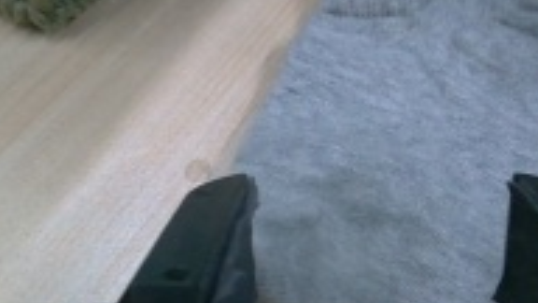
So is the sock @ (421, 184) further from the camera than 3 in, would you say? yes
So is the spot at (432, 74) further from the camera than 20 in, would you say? no
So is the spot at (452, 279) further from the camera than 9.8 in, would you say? no
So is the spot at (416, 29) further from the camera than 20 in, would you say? no
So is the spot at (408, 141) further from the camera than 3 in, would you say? yes
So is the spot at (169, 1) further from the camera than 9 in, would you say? no
